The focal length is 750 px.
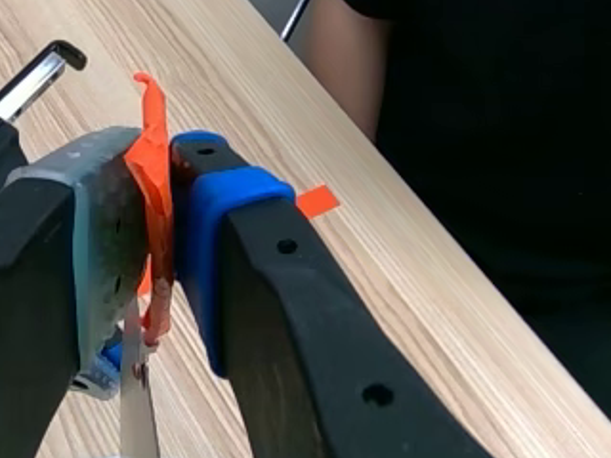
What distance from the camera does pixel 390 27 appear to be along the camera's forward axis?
28.20 inches

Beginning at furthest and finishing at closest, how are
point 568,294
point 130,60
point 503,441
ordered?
point 568,294 > point 130,60 > point 503,441

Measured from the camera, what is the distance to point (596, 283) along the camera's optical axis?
75.2 centimetres

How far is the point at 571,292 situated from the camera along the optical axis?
76.1 cm

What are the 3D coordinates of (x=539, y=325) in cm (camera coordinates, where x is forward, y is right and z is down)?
(77.2, 22.7, 9.2)

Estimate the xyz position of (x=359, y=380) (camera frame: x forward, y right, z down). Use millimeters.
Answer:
(72, 5, 14)

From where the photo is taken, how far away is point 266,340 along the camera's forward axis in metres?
0.087

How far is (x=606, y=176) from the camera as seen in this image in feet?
2.093

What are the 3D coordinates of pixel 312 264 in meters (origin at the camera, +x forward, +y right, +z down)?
(0.090, 0.001, 0.004)

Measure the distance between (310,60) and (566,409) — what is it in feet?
1.309

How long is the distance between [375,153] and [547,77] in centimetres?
14.8

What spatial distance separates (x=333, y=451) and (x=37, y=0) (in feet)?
1.936

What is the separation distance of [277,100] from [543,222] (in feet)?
0.880

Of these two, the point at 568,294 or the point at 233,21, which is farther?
the point at 568,294

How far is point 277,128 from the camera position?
1.917 feet

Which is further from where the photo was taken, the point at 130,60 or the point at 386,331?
the point at 130,60

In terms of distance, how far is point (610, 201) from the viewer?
25.73 inches

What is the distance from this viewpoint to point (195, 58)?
0.597 m

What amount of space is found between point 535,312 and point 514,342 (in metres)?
0.243

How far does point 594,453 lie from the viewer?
0.519 meters

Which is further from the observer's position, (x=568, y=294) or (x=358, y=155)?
(x=568, y=294)

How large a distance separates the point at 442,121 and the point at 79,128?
32.7cm

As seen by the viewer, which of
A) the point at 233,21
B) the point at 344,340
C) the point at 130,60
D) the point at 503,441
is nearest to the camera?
the point at 344,340
